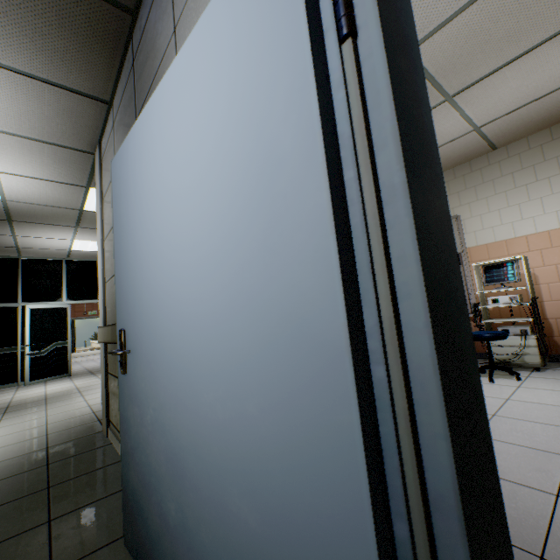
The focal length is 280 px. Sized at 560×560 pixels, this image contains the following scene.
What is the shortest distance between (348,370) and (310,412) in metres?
0.14

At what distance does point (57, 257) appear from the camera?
7.85 meters

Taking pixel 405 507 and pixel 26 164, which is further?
pixel 26 164

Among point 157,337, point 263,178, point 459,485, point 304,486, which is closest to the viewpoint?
point 459,485

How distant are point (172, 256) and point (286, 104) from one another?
0.65 metres

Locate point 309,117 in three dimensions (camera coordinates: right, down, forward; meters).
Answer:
(0.06, -0.34, 0.58)

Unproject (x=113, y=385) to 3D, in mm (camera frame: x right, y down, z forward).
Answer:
(-1669, 1055, 2803)

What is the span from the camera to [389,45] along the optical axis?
58 cm

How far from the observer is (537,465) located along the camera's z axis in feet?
5.61

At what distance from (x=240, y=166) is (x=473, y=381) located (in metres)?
0.74

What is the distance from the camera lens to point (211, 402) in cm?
84

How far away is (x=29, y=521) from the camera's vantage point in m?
1.69

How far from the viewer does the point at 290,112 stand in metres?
0.62

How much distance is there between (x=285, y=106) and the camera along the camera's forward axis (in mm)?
630

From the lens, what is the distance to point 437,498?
487mm

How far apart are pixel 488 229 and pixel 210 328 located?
5252mm

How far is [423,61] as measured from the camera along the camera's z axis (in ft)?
8.70

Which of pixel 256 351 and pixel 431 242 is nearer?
pixel 431 242

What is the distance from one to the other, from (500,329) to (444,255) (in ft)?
14.2

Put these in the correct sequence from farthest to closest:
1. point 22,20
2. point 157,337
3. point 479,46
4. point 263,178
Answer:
1. point 479,46
2. point 22,20
3. point 157,337
4. point 263,178

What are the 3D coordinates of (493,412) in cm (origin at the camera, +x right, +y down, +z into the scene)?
(192, 119, 252)

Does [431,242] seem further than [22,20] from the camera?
No

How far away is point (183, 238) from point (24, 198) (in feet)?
16.9
